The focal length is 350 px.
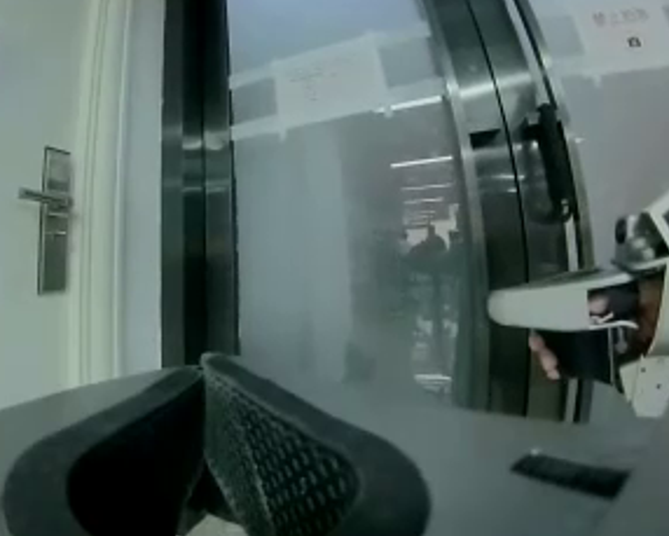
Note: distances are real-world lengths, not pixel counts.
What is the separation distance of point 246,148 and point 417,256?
58.5cm

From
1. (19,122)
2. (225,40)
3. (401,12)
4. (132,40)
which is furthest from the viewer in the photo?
(225,40)

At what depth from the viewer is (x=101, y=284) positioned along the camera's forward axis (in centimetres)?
70.7

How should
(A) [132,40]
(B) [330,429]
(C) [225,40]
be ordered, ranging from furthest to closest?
(C) [225,40]
(A) [132,40]
(B) [330,429]

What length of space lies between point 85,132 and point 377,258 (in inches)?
31.96

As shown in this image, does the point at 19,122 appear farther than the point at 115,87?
No

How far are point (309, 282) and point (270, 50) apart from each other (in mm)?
741

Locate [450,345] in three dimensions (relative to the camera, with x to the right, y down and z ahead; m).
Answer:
(0.286, 0.190, 0.926)

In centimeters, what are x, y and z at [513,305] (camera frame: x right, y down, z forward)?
(13.2, 3.0, 27.3)

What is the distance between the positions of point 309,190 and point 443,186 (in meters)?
0.351

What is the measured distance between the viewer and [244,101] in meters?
1.022

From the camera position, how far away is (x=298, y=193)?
3.282 feet

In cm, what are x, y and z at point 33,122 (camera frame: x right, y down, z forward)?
(-63.0, -30.0, 52.2)

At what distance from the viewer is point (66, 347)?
0.651 metres

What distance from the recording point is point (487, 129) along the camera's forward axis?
86.6cm

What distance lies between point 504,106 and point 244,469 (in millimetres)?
997

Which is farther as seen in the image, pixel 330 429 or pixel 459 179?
pixel 459 179

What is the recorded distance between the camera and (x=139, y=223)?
33.27 inches

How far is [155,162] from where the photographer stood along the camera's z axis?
2.972 ft

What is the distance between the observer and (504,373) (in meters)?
0.870

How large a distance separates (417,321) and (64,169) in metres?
0.940

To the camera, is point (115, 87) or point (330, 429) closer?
point (330, 429)

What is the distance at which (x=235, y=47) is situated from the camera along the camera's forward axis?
1.020 metres
